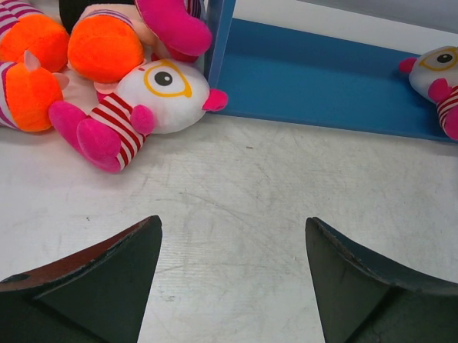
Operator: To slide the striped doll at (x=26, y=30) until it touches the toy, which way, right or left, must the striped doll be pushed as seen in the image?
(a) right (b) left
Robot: (a) right
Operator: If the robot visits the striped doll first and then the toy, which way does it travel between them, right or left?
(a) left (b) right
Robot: (b) right
